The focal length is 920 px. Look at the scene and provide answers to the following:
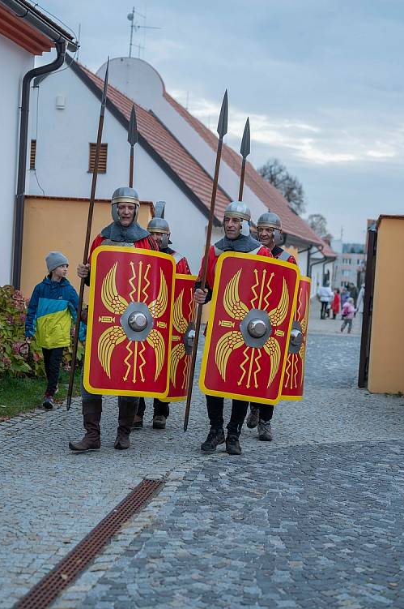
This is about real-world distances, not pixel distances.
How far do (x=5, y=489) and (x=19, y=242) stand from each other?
7374 mm

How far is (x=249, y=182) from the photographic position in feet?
118

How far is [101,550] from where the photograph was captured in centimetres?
430

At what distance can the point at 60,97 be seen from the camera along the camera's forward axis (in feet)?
71.6

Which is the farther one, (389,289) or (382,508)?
(389,289)

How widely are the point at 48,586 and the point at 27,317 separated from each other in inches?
183

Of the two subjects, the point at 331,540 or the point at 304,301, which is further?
the point at 304,301

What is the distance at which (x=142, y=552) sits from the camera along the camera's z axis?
14.1ft

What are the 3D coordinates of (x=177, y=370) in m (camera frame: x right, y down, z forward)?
(-0.19, 0.52, 7.31)

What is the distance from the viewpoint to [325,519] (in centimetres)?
507

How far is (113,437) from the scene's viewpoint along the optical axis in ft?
23.3

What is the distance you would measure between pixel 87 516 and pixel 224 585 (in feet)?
3.81

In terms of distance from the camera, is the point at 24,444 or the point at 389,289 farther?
the point at 389,289

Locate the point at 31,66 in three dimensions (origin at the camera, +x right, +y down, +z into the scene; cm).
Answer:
(-226, -315, 1208)

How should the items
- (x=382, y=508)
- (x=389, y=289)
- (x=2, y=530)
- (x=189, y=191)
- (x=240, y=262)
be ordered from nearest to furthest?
1. (x=2, y=530)
2. (x=382, y=508)
3. (x=240, y=262)
4. (x=389, y=289)
5. (x=189, y=191)

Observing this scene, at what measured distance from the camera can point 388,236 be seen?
11265mm

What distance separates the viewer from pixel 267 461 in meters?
6.52

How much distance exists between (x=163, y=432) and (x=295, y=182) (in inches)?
2452

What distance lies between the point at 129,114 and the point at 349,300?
8359 mm

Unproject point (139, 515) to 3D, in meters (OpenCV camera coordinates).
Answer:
(-0.33, 1.13, 4.91)

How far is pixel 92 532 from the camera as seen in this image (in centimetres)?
455

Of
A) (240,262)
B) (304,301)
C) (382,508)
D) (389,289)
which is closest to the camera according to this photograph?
(382,508)

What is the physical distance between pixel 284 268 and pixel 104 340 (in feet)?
4.58
